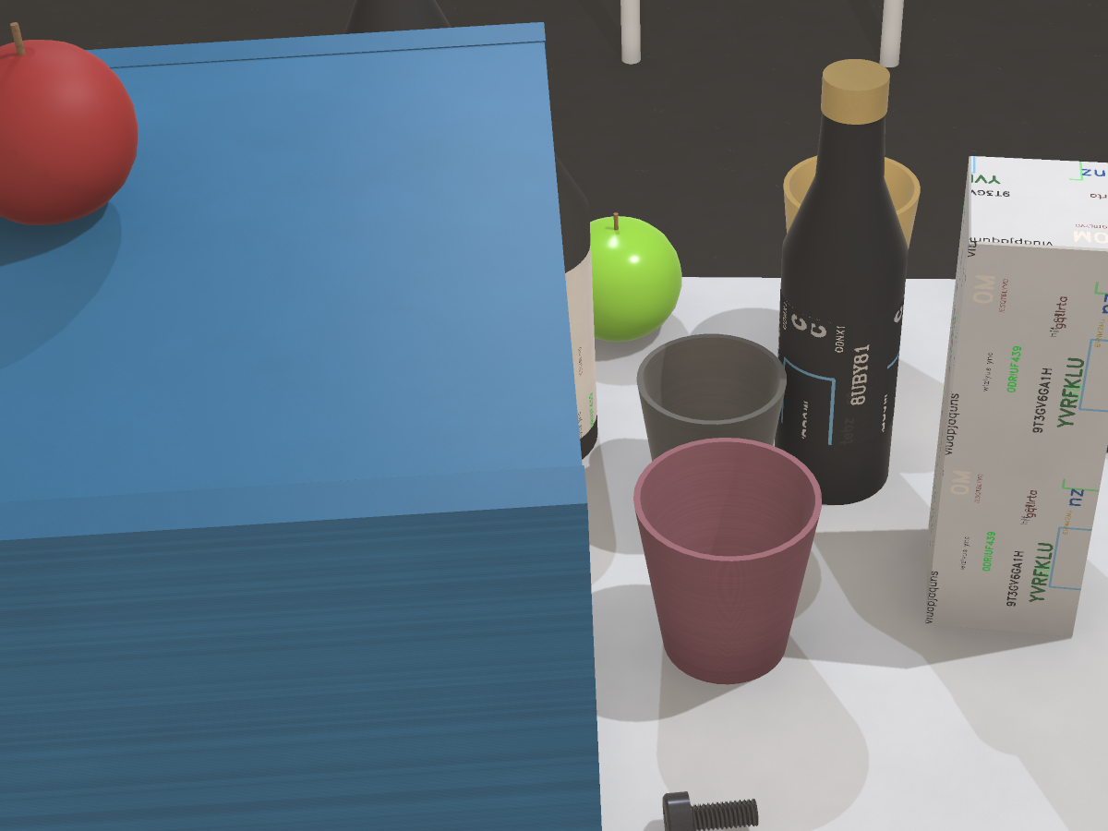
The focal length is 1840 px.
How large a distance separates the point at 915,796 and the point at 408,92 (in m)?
0.374

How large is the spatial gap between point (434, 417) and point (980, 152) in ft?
6.884

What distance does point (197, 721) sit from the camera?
0.530 metres

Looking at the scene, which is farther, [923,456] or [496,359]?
[923,456]

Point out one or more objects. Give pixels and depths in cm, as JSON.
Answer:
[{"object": "box", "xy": [1022, 399], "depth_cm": 78.5}, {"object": "bottle", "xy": [844, 295], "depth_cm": 86.5}]

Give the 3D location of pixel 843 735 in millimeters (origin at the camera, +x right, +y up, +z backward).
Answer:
(130, -144, -825)

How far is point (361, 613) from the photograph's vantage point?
50.6 centimetres

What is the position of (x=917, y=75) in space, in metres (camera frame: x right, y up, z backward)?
(0.528, 0.494, -2.670)

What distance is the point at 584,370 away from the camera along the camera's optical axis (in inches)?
37.47

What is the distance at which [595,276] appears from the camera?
1023 mm

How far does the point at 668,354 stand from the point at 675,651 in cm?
15.8

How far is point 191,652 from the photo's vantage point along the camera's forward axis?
1.680ft

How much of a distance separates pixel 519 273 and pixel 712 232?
1.819m

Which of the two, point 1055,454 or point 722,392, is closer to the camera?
point 1055,454

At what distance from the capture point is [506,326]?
1.804 ft

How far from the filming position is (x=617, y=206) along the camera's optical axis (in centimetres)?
242.6

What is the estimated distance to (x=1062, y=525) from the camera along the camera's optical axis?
824mm

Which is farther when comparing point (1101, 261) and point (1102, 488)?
point (1102, 488)
